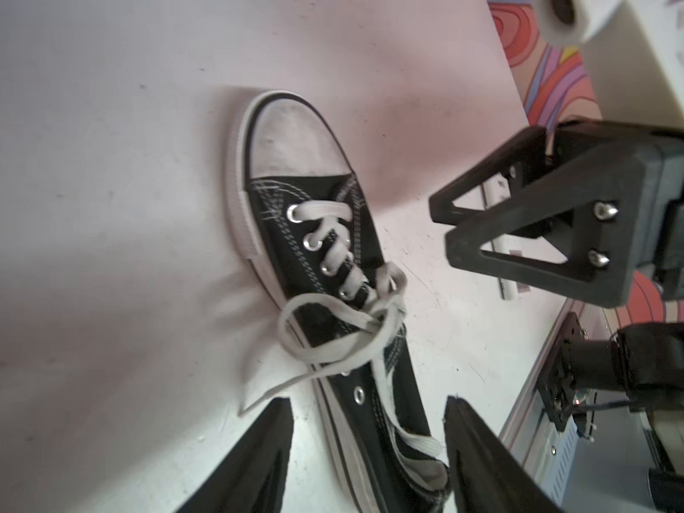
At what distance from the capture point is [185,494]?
135mm

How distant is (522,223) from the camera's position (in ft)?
0.415

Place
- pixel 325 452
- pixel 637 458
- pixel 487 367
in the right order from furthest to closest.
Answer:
pixel 637 458, pixel 487 367, pixel 325 452

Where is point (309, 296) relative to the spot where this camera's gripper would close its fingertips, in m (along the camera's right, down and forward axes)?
(-0.025, -0.030, 0.053)

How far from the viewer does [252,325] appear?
16.4 centimetres

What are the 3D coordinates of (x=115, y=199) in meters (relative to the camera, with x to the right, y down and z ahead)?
(-0.101, -0.024, 0.139)

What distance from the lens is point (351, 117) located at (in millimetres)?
237

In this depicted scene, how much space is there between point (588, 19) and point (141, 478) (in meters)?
0.266

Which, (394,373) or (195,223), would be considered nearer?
(195,223)

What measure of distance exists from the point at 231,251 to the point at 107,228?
0.170 feet

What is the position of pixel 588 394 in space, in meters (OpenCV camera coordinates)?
(0.347, 0.182, 0.376)

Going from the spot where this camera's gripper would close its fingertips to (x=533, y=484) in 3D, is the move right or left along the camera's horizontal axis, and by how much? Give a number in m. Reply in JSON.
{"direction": "right", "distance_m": 0.032}

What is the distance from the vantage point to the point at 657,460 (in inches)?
22.64

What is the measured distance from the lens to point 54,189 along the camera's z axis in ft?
0.422

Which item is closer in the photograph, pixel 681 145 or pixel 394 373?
pixel 681 145

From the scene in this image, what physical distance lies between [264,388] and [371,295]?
75mm

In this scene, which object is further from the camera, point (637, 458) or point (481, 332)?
point (637, 458)

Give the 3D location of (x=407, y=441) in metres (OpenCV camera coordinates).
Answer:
(0.040, 0.103, 0.170)

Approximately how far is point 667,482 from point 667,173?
79.5cm

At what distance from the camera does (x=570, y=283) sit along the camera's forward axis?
5.07 inches

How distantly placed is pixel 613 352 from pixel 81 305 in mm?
511

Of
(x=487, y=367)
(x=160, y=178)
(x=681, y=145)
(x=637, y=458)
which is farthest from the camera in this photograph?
(x=637, y=458)

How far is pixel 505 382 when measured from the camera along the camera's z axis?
0.302m

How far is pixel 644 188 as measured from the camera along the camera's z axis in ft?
0.331

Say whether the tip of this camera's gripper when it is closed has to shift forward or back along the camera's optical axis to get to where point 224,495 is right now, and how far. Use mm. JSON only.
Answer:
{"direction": "back", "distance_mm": 34}

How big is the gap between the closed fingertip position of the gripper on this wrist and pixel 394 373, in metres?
0.088

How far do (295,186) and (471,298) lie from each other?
228 mm
